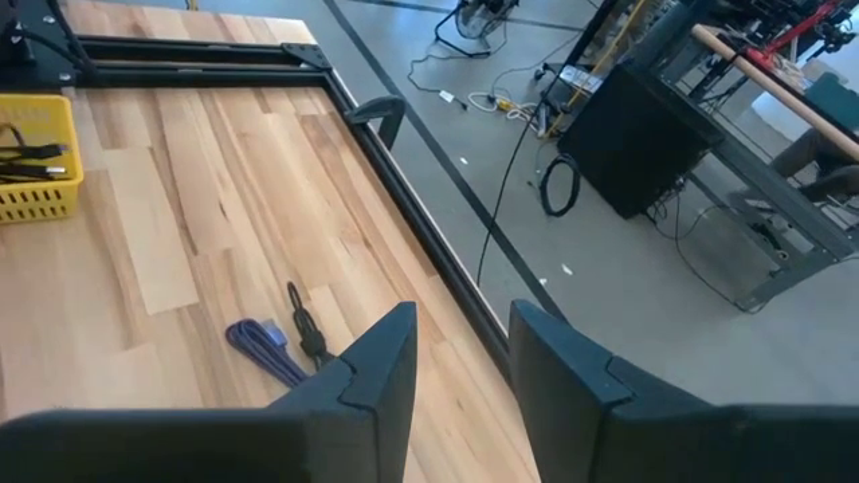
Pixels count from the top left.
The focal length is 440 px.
Prompt: How far must the end effector move forward until its tips are level with the basket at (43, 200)?
Response: 0.257 m

Prompt: In the left-right direction, how far is the basket from the fingers?
Response: 0.332 m left

